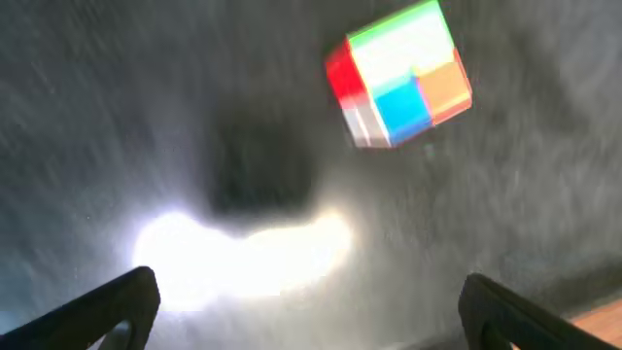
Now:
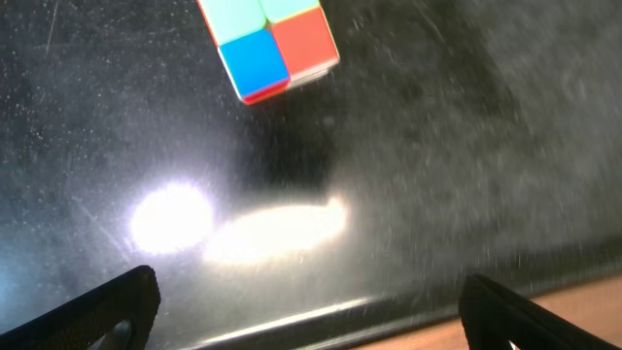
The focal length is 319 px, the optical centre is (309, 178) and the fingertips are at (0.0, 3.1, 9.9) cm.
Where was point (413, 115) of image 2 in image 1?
[501, 139]
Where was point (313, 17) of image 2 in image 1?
[450, 65]
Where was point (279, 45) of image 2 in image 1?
[423, 93]
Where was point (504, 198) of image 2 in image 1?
[585, 208]
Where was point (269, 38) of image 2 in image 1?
[414, 90]
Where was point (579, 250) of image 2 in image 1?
out of view
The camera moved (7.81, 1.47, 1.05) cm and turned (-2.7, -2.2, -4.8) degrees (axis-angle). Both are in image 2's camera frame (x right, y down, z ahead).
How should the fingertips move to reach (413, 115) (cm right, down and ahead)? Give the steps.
Same point in image 1: (501, 139)
Lens distortion: small
Without the rotation = (501, 139) rotated by (2.7, 2.2, 4.8) degrees = (523, 140)
Disparity in x = 523 - 413 = 110 px
Pixels from centre = 523 - 309 = 214 px
Depth = (focal length * move right - pixels from centre * move ahead) / disparity = (319 * 7.81 - 214 * 1.05) / 110 = (2491.39 - 224.7) / 110 = 2266.69 / 110 = 20.6 cm
Right of the camera = (x - centre x) * depth / focal length = (413 - 309) * 20.6 / 319 = 6.7 cm
Down from the camera = (y - centre y) * depth / focal length = (115 - 178) * 20.6 / 319 = -4.1 cm
From the fingertips = (right, down, depth) - fingertips = (6.7, -4.1, 20.6) - (0.0, 3.1, 9.9) = (6.7, -7.2, 10.7) cm
Between the fingers? no
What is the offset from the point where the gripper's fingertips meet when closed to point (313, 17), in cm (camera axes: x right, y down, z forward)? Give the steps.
Same point in image 1: (450, 65)
Lens distortion: small
Without the rotation = (450, 65) rotated by (2.7, 2.2, 4.8) degrees = (478, 59)
Disparity in x = 478 - 313 = 165 px
Pixels from centre = 478 - 309 = 169 px
Depth = (focal length * move right - pixels from centre * move ahead) / disparity = (319 * 7.81 - 169 * 1.05) / 165 = (2491.39 - 177.45) / 165 = 2313.94 / 165 = 14.0 cm
Right of the camera = (x - centre x) * depth / focal length = (313 - 309) * 14.0 / 319 = 0.2 cm
Down from the camera = (y - centre y) * depth / focal length = (17 - 178) * 14.0 / 319 = -7.1 cm
From the fingertips = (right, down, depth) - fingertips = (0.2, -7.1, 14.0) - (0.0, 3.1, 9.9) = (0.2, -10.2, 4.1) cm
Between the fingers? no
